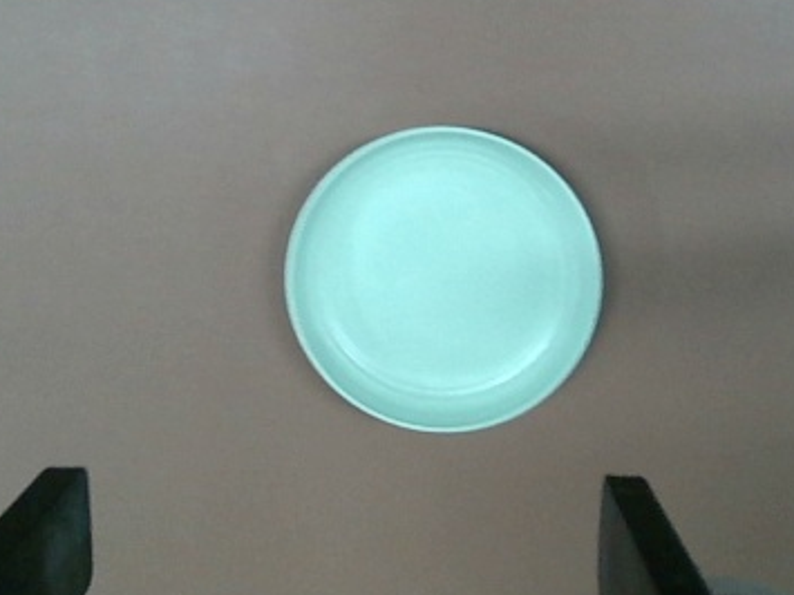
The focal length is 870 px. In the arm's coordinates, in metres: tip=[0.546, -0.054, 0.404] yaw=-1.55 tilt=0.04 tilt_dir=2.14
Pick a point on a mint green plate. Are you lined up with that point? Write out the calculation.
Mint green plate: at (446, 282)
Where the gripper would land: (408, 218)
Error right in the image ≈ 0.024 m
Error up in the image ≈ -0.044 m
Image right, in the arm's axes = (cos(yaw), sin(yaw)) = (cos(-1.55), sin(-1.55)) = (0.021, -1.000)
Image up, in the arm's axes = (-sin(yaw), cos(yaw)) = (1.000, 0.021)
Move = error right * image right + error up * image up = 0.024 * (0.021, -1.000) + (-0.044) * (1.000, 0.021) = (-0.043, -0.025) m
New position = tip + move = (0.546, -0.054) + (-0.043, -0.025) = (0.503, -0.079) m
Length of the move = sqrt((-0.043)^2 + (-0.025)^2) = 0.050 m
Lined up (within 0.02 m)? 0.050 >= 0.02, so no
